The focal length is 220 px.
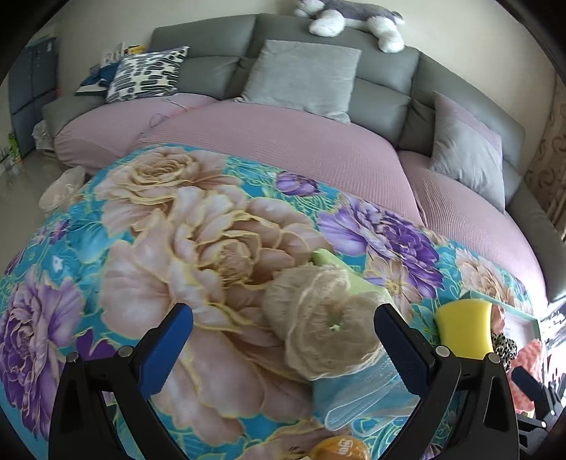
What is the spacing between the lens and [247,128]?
0.46 meters

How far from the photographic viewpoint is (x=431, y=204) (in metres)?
0.43

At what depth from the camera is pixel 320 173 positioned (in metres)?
0.37

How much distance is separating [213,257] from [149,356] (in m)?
0.16

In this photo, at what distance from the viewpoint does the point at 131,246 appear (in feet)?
0.65

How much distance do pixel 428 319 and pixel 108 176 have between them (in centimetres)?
51.3

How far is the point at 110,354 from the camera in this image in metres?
0.13

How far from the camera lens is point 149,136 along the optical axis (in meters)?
0.43

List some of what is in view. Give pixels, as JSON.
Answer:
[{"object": "lace doily", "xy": [318, 318]}]

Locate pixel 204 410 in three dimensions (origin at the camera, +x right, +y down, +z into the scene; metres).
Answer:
(-0.061, 0.130, 0.125)

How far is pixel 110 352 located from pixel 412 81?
1.21m

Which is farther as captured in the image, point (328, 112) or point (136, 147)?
point (328, 112)

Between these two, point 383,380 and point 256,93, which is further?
point 256,93

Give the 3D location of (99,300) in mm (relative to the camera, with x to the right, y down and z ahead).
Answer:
(-182, 56, 155)

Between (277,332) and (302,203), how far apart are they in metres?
0.18

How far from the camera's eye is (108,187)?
25.0 cm

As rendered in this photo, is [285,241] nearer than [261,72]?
Yes

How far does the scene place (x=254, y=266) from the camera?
216 mm
